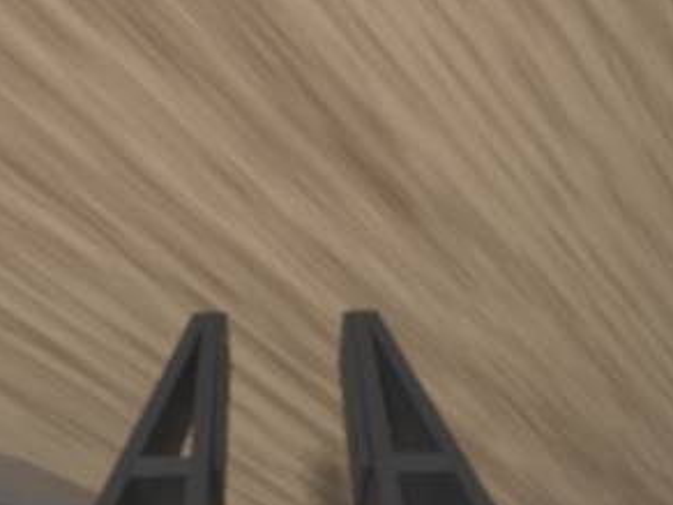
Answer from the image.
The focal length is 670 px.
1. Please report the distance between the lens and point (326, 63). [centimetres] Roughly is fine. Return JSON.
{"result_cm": 12}
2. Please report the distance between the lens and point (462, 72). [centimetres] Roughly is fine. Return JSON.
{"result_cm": 13}
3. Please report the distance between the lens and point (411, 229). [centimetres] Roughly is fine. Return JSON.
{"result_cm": 15}
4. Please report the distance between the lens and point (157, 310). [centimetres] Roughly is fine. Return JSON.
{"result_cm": 14}
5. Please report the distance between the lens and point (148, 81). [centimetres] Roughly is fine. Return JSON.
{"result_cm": 11}
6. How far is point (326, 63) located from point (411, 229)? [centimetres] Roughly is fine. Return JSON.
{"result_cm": 4}
